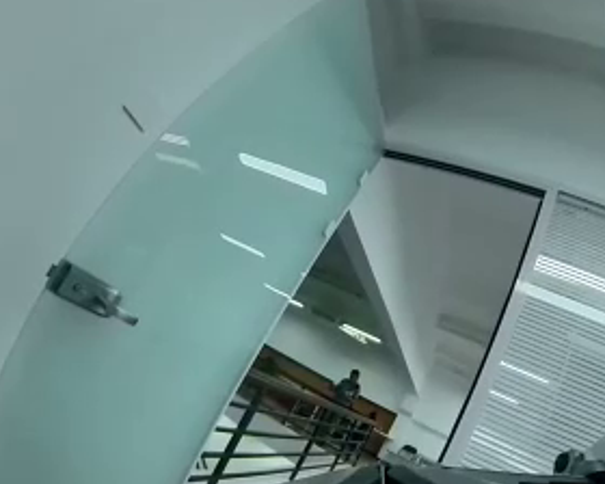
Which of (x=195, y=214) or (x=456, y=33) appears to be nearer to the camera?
(x=195, y=214)

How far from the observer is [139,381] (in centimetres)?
86.5

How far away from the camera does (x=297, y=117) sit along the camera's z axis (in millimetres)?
1162

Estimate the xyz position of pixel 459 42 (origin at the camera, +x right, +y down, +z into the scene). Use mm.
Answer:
(988, -1430, 1984)

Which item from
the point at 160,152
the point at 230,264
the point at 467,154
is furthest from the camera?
the point at 467,154

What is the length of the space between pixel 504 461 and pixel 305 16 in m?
1.613

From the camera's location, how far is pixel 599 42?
131.5cm

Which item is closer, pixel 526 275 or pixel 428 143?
pixel 526 275

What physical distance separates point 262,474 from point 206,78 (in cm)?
266.4

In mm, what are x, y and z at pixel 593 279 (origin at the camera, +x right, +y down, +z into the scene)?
(1146, 102, 978)

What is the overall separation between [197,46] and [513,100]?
1.737 meters

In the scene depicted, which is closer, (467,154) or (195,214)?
(195,214)

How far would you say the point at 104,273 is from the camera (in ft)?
2.401

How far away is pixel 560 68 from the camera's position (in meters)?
1.617

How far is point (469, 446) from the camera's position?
2.715ft

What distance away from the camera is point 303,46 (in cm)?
106.5

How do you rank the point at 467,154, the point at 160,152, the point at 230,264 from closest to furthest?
the point at 160,152 → the point at 230,264 → the point at 467,154

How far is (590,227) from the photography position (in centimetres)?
109.1

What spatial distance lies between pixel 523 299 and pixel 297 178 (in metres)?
0.985

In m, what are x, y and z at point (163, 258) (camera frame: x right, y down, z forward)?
(-0.367, 0.034, 0.865)

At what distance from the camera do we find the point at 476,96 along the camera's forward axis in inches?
69.38

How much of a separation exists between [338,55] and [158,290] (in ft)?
3.408

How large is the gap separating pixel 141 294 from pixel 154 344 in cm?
16.3
